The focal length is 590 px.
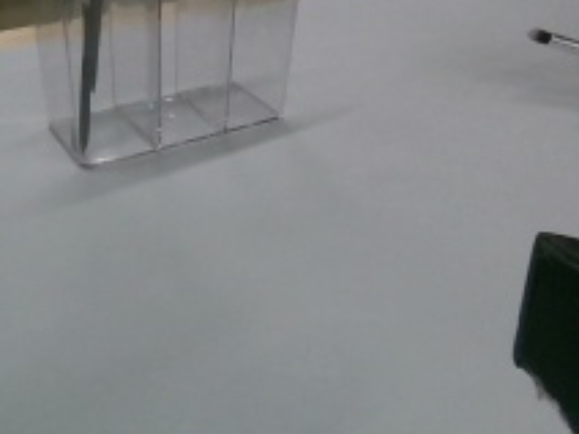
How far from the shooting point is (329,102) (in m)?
0.378

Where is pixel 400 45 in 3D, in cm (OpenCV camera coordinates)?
(8.1, -13.1, 47.2)

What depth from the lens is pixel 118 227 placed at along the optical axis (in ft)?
0.833

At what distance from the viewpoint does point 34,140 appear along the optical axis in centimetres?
30.3

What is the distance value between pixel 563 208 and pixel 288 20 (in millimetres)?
163

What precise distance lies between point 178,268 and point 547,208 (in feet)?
0.593

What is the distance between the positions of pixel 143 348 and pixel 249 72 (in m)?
0.170

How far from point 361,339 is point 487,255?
81 millimetres

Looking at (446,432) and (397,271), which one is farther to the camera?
(397,271)

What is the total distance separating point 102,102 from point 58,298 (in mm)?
101

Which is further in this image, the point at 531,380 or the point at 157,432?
the point at 531,380

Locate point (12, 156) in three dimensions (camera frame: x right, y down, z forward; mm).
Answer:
(-143, -31, 288)

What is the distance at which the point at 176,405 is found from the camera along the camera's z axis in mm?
187

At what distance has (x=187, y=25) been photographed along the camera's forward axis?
0.275 metres

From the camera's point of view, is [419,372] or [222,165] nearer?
[419,372]

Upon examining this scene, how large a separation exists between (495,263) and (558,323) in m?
0.184

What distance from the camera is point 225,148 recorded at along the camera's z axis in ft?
1.045

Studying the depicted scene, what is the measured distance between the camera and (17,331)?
0.200 metres

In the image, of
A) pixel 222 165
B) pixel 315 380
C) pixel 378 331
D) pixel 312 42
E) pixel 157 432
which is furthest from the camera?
pixel 312 42

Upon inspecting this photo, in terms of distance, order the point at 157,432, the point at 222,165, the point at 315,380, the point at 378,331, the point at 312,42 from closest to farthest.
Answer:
the point at 157,432, the point at 315,380, the point at 378,331, the point at 222,165, the point at 312,42

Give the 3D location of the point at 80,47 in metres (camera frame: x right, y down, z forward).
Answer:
(-0.092, -0.075, 0.249)

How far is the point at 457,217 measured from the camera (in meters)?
0.292

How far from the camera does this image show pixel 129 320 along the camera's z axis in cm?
21.3
